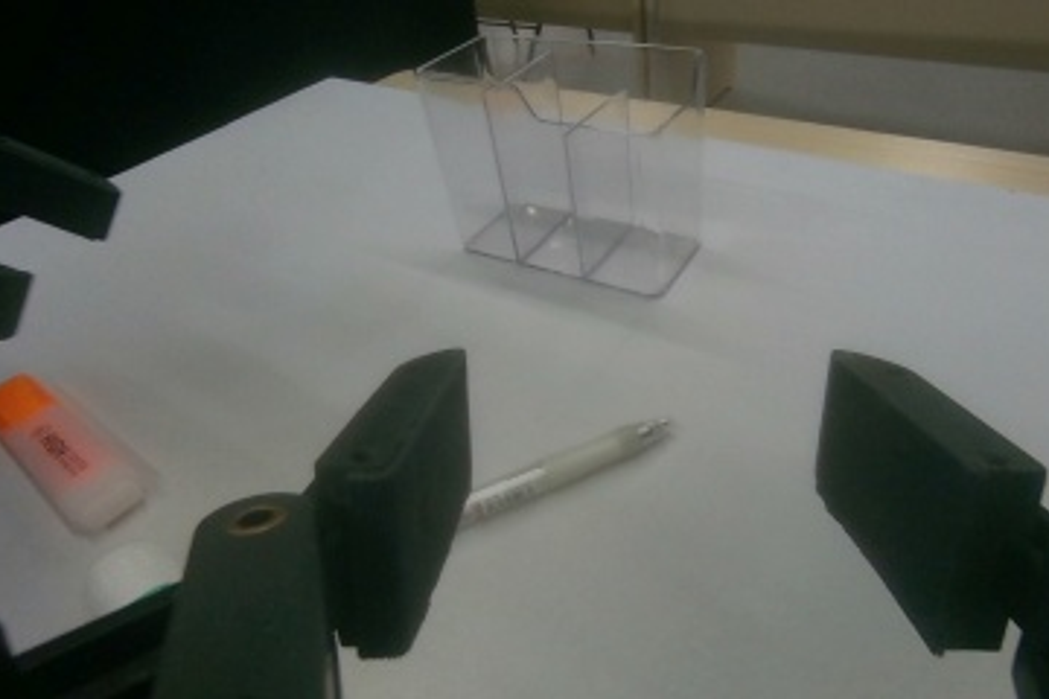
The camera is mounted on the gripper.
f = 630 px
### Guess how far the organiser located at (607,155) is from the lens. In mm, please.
274

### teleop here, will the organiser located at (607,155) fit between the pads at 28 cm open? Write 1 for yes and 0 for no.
1

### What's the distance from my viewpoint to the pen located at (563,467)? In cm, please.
24.0

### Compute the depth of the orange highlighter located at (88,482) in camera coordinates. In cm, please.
24.6

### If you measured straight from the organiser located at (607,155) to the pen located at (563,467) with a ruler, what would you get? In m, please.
0.134

